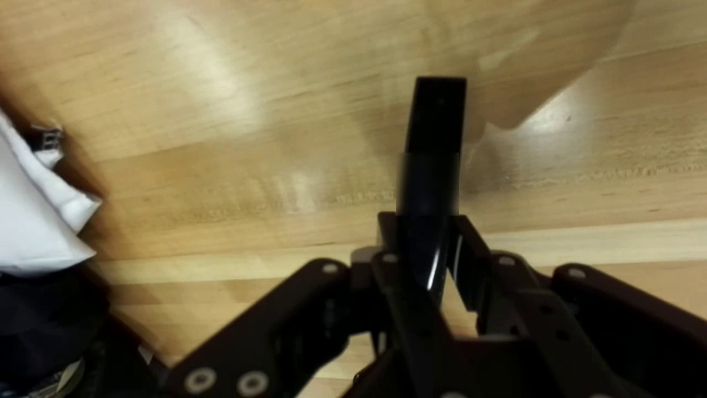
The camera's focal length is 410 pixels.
measured depth of the black strip located at (439, 116) (centimetres): 14.2
depth to the point at (675, 204) (centimetres): 16.8
distance from camera to the point at (583, 72) (centimetres): 14.3
the point at (530, 106) depth estimate (centimetres): 15.5
measured distance the point at (28, 349) to the black strip located at (439, 116) (centimetres): 30.7
lens-to-point at (85, 53) distance (centimetres): 18.3
